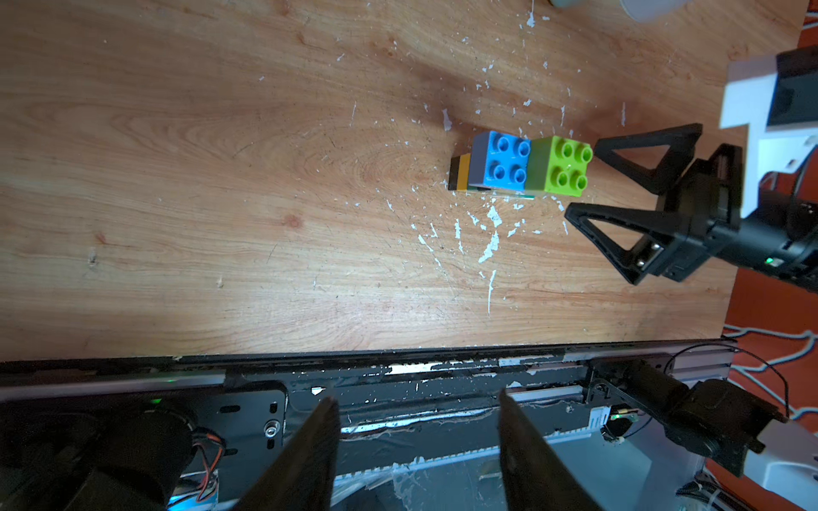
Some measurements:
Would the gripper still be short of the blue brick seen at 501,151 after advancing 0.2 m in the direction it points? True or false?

False

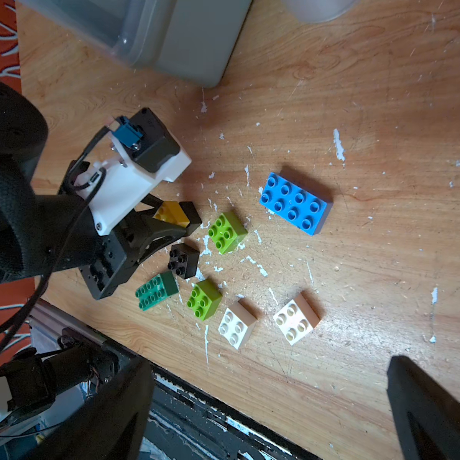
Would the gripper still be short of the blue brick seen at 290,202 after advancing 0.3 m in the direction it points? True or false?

False

